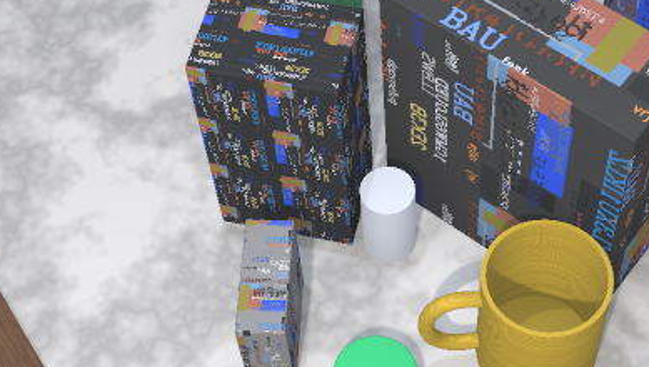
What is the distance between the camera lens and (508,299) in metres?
0.881

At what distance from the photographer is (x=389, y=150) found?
0.900 metres

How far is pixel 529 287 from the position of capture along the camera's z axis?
2.870 feet

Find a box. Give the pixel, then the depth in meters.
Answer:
(284, 109), 0.796 meters

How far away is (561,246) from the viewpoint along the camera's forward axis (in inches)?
32.41
